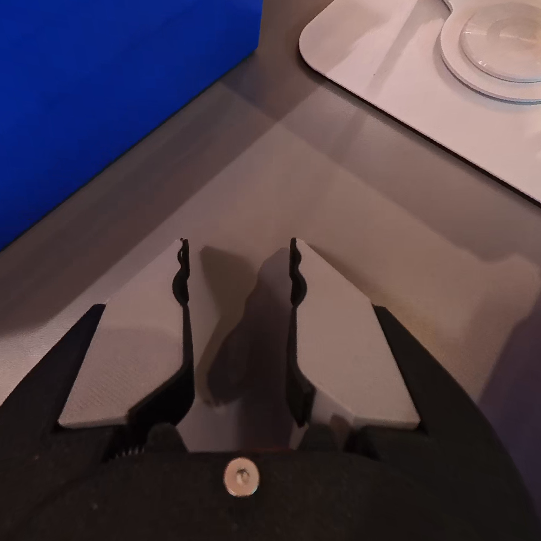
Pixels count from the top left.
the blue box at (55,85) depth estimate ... 11.4 centimeters
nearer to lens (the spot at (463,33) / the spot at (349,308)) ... The spot at (349,308)
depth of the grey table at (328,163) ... 18.1 centimeters
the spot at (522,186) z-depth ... 17.7 centimeters
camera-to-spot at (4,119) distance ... 10.7 centimeters
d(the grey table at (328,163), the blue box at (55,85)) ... 13.9 centimeters
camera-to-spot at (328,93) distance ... 19.7 centimeters
